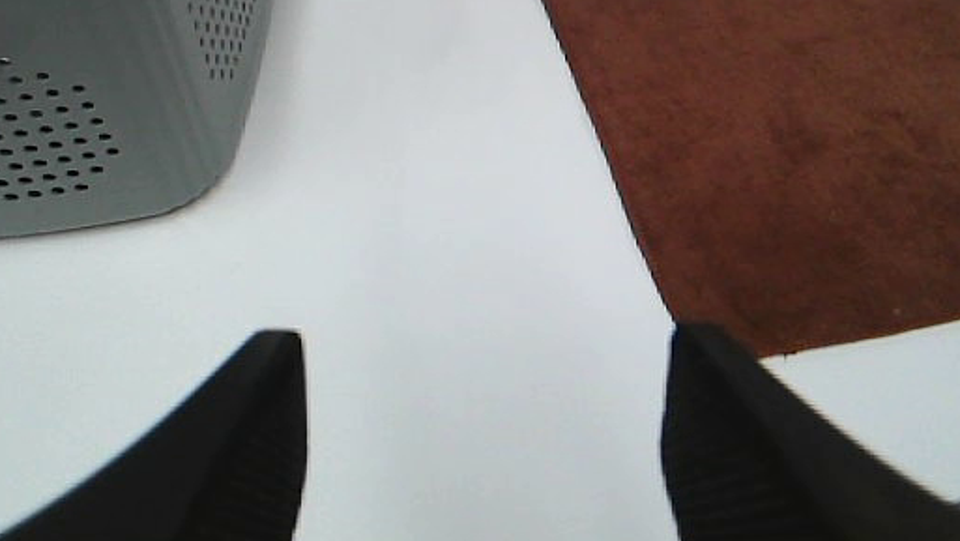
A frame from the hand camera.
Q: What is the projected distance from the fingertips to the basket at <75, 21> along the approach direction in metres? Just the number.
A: 0.243
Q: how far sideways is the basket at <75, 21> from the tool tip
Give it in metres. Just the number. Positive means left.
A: +0.148
